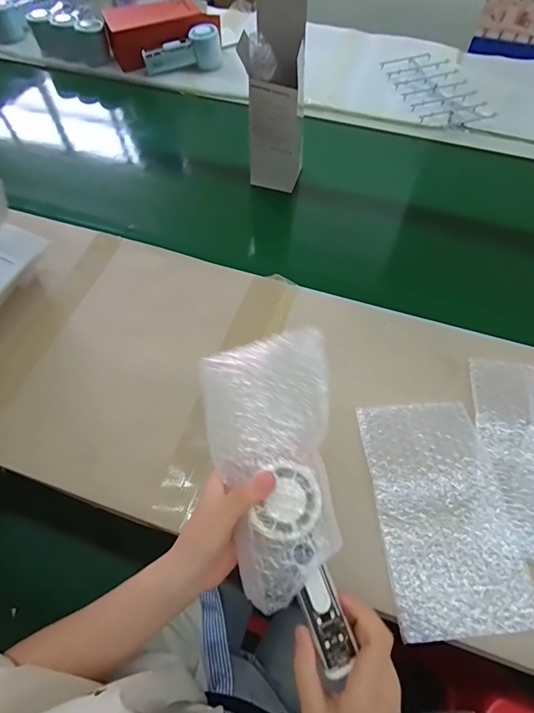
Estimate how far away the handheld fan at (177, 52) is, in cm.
79.6
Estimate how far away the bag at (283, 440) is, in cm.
32.0
